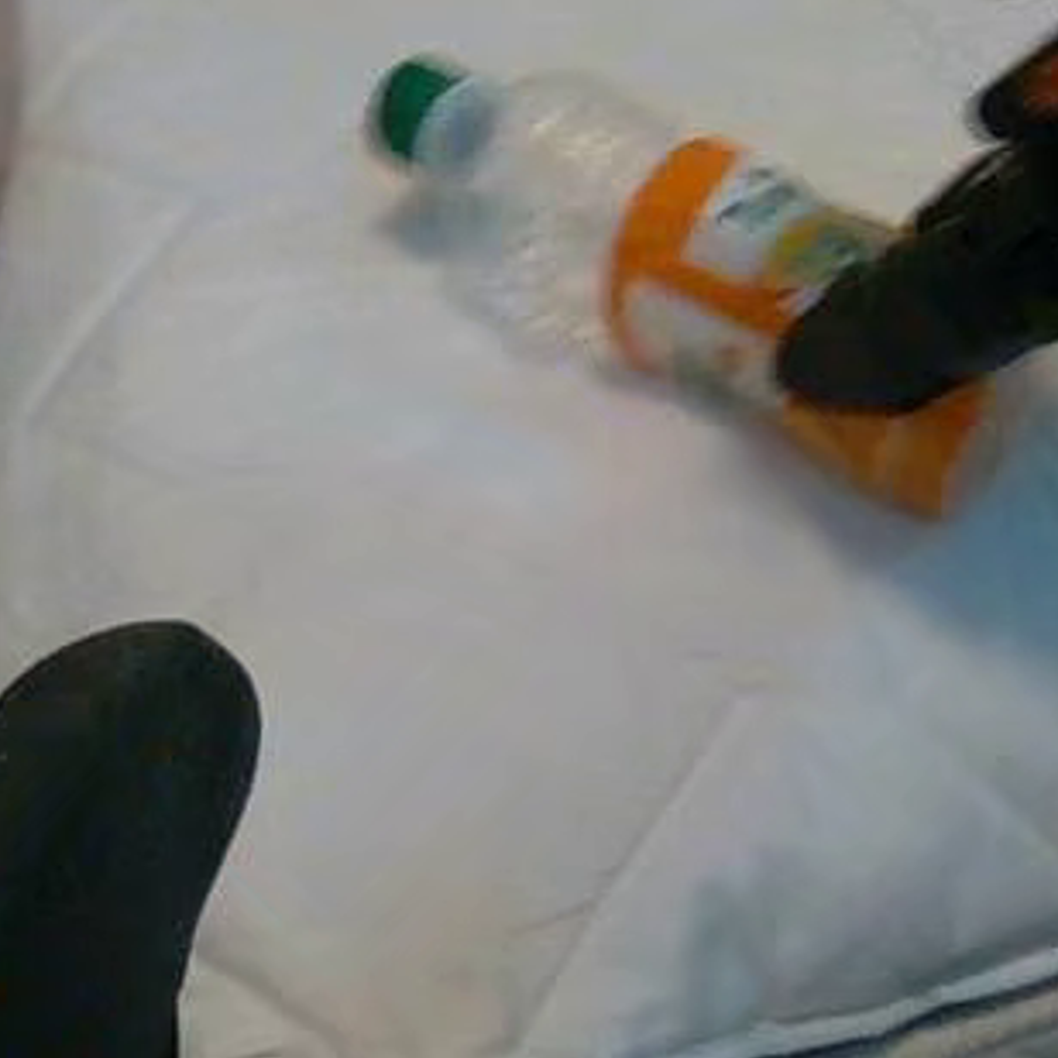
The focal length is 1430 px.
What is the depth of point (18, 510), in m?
0.366
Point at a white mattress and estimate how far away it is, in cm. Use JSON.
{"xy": [688, 764], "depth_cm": 31.9}
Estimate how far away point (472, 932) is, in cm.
30.4
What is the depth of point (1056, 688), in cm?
33.4
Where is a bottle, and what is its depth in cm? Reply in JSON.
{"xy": [606, 231], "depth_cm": 35.1}
